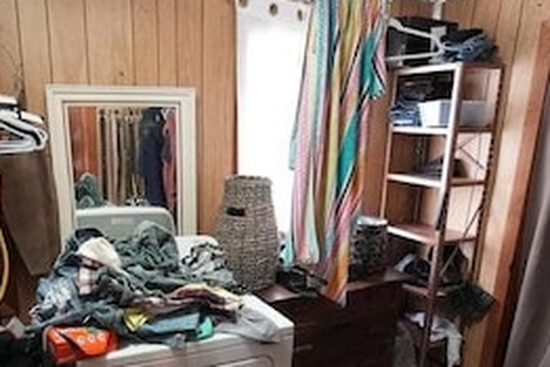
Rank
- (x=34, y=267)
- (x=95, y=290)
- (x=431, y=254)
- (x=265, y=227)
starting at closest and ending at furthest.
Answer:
(x=95, y=290) < (x=34, y=267) < (x=265, y=227) < (x=431, y=254)

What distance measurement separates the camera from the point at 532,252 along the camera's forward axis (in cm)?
248

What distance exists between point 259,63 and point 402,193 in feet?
4.09

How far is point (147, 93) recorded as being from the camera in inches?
88.0

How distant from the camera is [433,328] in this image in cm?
288

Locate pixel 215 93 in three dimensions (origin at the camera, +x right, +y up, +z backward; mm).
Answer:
(-320, 419, -2443)

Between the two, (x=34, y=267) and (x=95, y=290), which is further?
(x=34, y=267)

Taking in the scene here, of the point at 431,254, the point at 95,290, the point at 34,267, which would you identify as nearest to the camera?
the point at 95,290

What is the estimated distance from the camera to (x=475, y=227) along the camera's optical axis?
2854mm

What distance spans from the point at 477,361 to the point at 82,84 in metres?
2.57

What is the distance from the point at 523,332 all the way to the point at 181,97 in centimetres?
201

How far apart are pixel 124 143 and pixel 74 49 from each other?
441 millimetres

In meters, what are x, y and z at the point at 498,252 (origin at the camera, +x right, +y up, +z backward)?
(1.16, -0.40, -2.76)

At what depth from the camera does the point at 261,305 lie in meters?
1.80

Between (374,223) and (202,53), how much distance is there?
4.14 ft

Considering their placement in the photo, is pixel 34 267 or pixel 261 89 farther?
pixel 261 89

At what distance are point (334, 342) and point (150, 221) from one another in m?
1.13

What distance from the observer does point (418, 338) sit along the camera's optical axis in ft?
9.26

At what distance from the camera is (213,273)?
1923mm

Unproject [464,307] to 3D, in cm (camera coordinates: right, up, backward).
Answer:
(104, -73, -283)

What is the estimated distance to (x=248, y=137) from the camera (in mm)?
2549

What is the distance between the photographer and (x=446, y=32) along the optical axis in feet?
9.14

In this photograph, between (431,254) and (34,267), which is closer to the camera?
(34,267)
